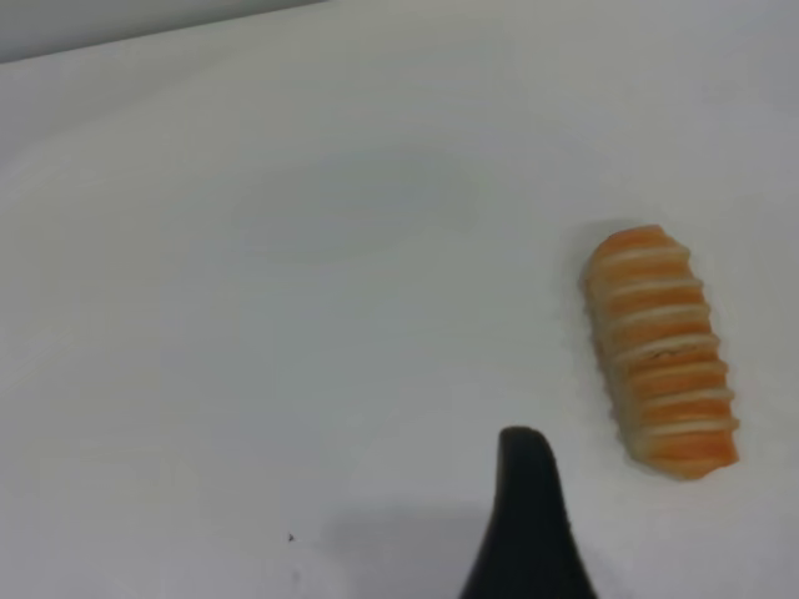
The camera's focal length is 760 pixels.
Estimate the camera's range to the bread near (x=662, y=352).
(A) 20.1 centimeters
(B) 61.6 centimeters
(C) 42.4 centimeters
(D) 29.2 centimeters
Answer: C
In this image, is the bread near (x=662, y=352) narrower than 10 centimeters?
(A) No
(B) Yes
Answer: B
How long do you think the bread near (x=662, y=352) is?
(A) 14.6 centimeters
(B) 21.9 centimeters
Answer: A
